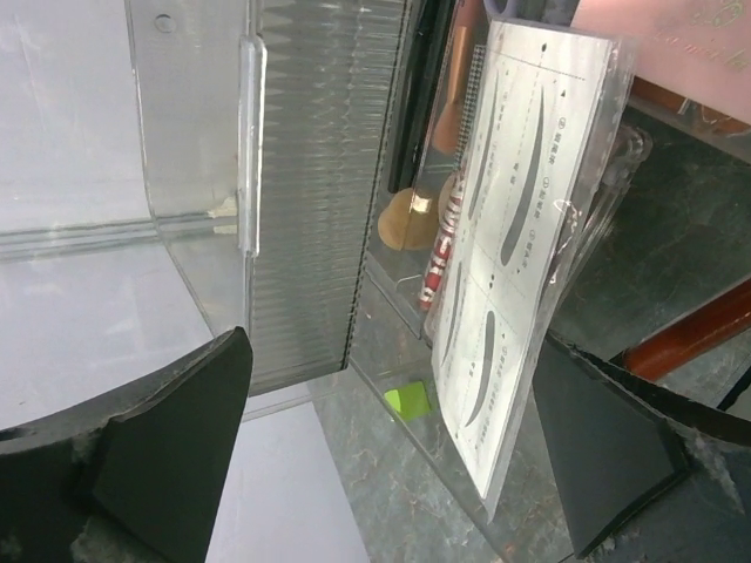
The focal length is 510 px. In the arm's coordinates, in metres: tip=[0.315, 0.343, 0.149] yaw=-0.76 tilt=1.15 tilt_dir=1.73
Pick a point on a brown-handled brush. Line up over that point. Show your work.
Brown-handled brush: at (719, 317)
Going straight down, the gripper lands at: (669, 275)
Offset right in the image ≈ 0.053 m
Offset up in the image ≈ 0.011 m (measured parallel to the ground, though from here the point appears below the landing spot)
Image right, in the arm's axes = (cos(yaw), sin(yaw)) = (cos(-0.76), sin(-0.76)) = (0.725, -0.689)
Image up, in the arm's axes = (-sin(yaw), cos(yaw)) = (0.689, 0.725)
Move = offset right × image right + offset up × image up = 0.053 × (0.725, -0.689) + 0.011 × (0.689, 0.725) = (0.046, -0.029) m
New position = tip + move = (0.315, 0.343) + (0.046, -0.029) = (0.361, 0.314) m
Distance to move = √(0.046² + (-0.029)²) = 0.054 m
Lined up already (within 0.02 m)? 0.054 ≥ 0.02, so no
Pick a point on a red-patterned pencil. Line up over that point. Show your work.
Red-patterned pencil: at (439, 252)
Going straight down, the gripper lands at: (669, 275)
Offset right in the image ≈ -0.066 m
Offset up in the image ≈ 0.005 m
Image right, in the arm's axes = (cos(yaw), sin(yaw)) = (cos(-0.76), sin(-0.76)) = (0.725, -0.689)
Image up, in the arm's axes = (-sin(yaw), cos(yaw)) = (0.689, 0.725)
Move = offset right × image right + offset up × image up = -0.066 × (0.725, -0.689) + 0.005 × (0.689, 0.725) = (-0.044, 0.049) m
New position = tip + move = (0.315, 0.343) + (-0.044, 0.049) = (0.271, 0.392) m
Distance to move = √((-0.044)² + 0.049²) = 0.066 m
Lined up already (within 0.02 m)? 0.066 ≥ 0.02, so no
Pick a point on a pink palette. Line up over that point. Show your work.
Pink palette: at (744, 59)
Going straight down, the gripper lands at: (669, 275)
Offset right in the image ≈ 0.053 m
Offset up in the image ≈ 0.075 m
Image right, in the arm's axes = (cos(yaw), sin(yaw)) = (cos(-0.76), sin(-0.76)) = (0.725, -0.689)
Image up, in the arm's axes = (-sin(yaw), cos(yaw)) = (0.689, 0.725)
Move = offset right × image right + offset up × image up = 0.053 × (0.725, -0.689) + 0.075 × (0.689, 0.725) = (0.090, 0.018) m
New position = tip + move = (0.315, 0.343) + (0.090, 0.018) = (0.405, 0.361) m
Distance to move = √(0.090² + 0.018²) = 0.092 m
Lined up already (within 0.02 m)? 0.092 ≥ 0.02, so no
